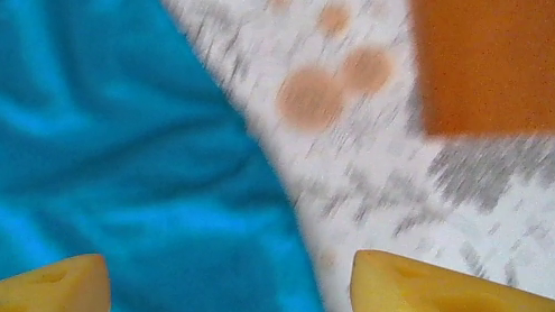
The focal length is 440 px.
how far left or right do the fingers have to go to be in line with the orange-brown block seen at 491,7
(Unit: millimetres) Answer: Measured sideways from the fingers, the position of the orange-brown block seen at 491,7 is 162 millimetres right.
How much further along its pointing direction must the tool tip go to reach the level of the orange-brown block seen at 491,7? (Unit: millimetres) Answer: The approach-axis offset between the TCP and the orange-brown block seen at 491,7 is 194 millimetres.
